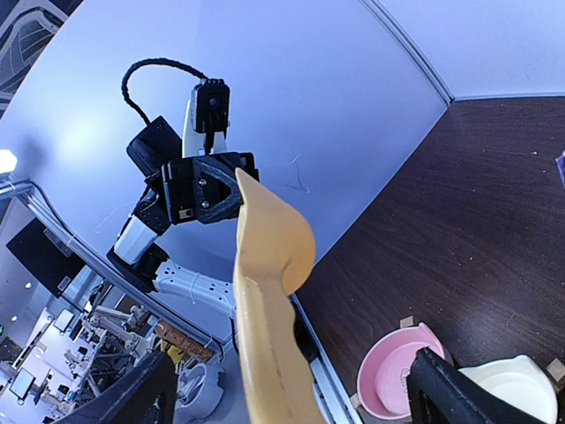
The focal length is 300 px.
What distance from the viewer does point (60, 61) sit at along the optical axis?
0.54 metres

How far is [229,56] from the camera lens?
0.65 metres

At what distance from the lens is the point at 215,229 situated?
0.74 metres

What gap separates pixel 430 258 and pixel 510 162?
0.784ft

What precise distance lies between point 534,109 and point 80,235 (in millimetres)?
1112

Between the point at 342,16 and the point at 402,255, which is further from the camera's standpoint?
the point at 342,16

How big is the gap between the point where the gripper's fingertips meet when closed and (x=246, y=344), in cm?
1.8

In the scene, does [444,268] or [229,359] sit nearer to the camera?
[444,268]

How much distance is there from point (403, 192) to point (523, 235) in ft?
1.12

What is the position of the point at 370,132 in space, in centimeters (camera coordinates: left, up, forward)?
(-22.4, 20.6, 76.7)

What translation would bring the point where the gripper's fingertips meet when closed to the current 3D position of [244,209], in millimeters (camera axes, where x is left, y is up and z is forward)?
(23, 55, 60)

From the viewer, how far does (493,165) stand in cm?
47.9

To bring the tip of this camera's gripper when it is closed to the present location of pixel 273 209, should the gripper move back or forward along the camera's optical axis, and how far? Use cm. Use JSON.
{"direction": "forward", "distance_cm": 6.1}

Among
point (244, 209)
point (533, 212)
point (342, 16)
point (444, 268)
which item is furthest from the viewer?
point (342, 16)

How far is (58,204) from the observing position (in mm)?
626

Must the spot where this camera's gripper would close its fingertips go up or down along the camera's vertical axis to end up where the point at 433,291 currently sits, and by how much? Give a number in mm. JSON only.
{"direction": "down", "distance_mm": 74}

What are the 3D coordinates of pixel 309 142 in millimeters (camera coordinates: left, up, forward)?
(-56, 168, 737)

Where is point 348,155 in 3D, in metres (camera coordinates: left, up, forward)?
(-0.161, 0.141, 0.767)

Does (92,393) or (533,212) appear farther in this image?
(92,393)

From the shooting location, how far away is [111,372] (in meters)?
3.26

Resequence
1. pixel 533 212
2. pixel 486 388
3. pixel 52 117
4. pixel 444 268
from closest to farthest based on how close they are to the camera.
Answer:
pixel 486 388 → pixel 533 212 → pixel 444 268 → pixel 52 117

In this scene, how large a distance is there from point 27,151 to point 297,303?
81.2cm

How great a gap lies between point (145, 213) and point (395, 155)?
66.6 centimetres

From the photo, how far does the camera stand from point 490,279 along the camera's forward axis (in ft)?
1.16

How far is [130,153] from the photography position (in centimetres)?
34.4

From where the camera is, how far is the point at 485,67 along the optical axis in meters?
0.57

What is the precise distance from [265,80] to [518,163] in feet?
1.91
